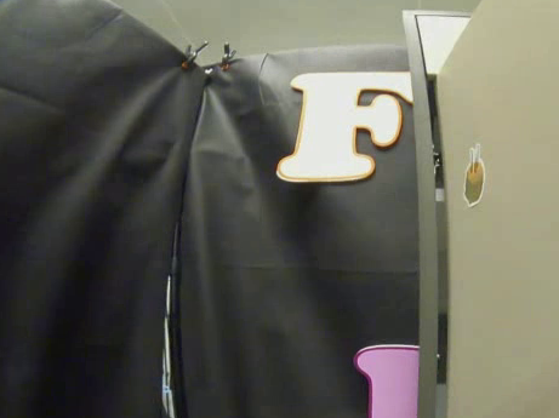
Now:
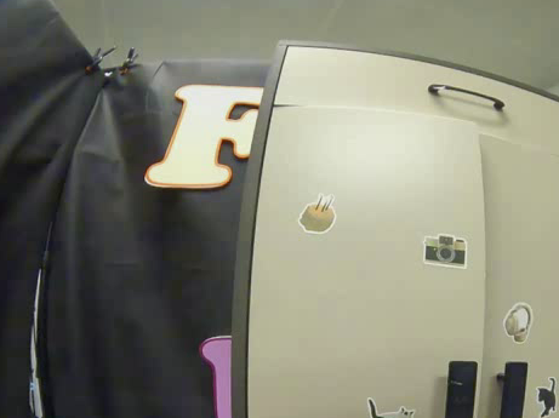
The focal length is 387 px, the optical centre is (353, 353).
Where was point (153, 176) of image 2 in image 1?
[285, 170]
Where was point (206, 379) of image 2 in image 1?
[361, 392]
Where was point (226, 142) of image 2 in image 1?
[361, 130]
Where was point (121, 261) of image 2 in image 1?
[261, 264]
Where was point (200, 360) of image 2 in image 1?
[354, 371]
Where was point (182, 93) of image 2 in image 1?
[298, 83]
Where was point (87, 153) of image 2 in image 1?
[206, 151]
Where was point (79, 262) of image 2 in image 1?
[211, 267]
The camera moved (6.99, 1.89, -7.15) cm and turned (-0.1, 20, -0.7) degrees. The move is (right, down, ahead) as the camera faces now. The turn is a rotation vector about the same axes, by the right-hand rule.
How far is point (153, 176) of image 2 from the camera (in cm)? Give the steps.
Same point in image 1: (285, 170)
Lens distortion: too large to triangulate
Estimated depth ≈ 61.4 cm
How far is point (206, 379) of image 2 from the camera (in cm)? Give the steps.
Same point in image 1: (361, 392)
Lens distortion: too large to triangulate
Estimated depth ≈ 71.3 cm
